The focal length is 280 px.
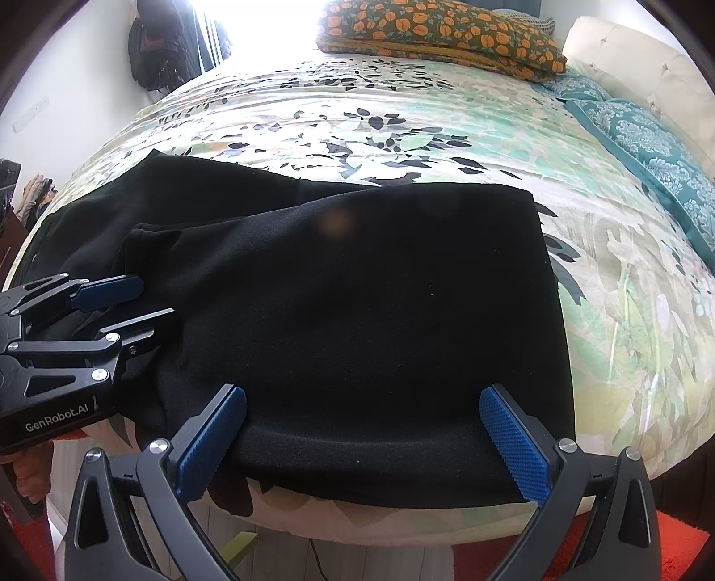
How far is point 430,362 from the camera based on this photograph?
11.1 centimetres

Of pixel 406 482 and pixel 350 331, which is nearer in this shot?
pixel 406 482

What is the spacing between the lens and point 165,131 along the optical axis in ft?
1.169

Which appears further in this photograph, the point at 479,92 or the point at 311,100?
the point at 479,92

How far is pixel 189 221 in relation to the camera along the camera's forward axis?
0.556 feet

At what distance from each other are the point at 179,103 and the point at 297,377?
84.2 centimetres

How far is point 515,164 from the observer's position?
0.248 m

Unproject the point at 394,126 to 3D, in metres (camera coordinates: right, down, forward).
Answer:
(0.041, -0.225, 0.287)

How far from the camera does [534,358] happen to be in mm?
108

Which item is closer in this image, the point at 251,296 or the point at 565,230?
the point at 251,296

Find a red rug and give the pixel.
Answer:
(683, 545)

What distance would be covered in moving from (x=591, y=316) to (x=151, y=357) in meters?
0.279

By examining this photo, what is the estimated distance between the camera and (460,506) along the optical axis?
0.089 m

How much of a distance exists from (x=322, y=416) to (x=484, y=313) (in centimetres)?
8.3

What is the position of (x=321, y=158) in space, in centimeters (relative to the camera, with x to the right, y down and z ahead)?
(-3.8, -14.1, 23.1)

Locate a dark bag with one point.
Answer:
(151, 48)

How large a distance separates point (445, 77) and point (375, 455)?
821mm

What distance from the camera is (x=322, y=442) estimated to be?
97 millimetres

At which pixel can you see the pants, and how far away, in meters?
[357,291], 0.123 meters

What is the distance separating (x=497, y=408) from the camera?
0.295ft
